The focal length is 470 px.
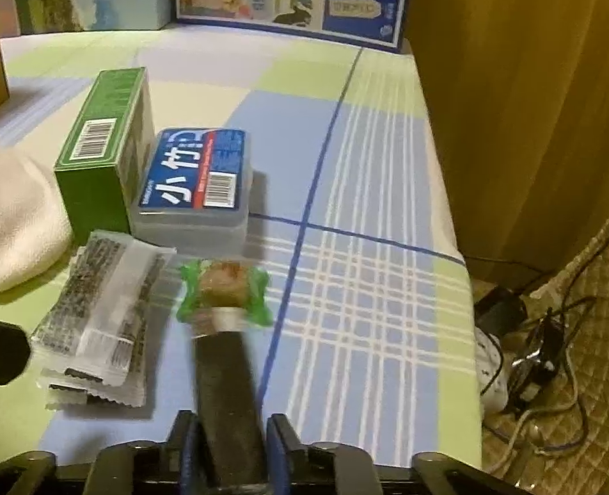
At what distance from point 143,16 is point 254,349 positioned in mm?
483

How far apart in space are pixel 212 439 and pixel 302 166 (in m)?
0.211

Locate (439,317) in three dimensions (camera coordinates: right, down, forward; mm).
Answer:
(66, 33, 227)

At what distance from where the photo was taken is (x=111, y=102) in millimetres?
239

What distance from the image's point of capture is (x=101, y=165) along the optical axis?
199 mm

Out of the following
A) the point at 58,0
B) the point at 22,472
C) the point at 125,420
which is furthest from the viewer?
the point at 58,0

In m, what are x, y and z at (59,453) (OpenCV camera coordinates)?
(-0.089, 0.074, 0.147)

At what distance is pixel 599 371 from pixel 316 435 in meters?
0.612

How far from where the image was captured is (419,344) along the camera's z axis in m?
0.212

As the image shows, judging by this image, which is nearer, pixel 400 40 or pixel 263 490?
pixel 263 490

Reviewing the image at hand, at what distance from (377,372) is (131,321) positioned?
0.103m

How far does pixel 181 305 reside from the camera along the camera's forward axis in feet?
0.687

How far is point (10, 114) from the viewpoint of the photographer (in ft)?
1.134

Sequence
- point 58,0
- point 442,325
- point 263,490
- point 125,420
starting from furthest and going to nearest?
point 58,0
point 442,325
point 125,420
point 263,490

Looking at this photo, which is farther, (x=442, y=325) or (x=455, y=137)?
(x=455, y=137)

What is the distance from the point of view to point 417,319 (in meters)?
0.223

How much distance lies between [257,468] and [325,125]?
282 mm

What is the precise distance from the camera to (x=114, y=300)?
0.179 m

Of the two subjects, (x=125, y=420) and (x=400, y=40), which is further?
(x=400, y=40)

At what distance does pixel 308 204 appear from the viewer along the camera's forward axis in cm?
27.9

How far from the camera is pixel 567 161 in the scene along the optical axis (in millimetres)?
692

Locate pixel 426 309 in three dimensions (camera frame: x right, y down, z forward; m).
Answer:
(0.060, 0.029, 0.229)
